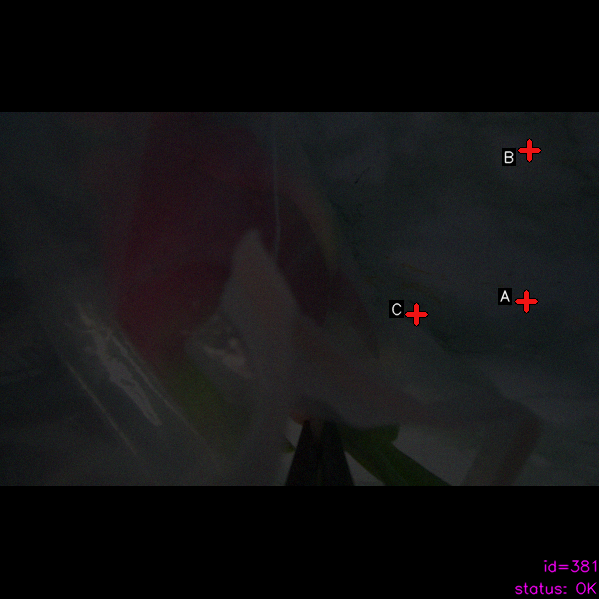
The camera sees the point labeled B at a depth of 11.3 cm.
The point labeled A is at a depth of 11.8 cm.
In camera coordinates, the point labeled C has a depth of 14.2 cm.
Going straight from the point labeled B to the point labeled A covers 7.3 cm.
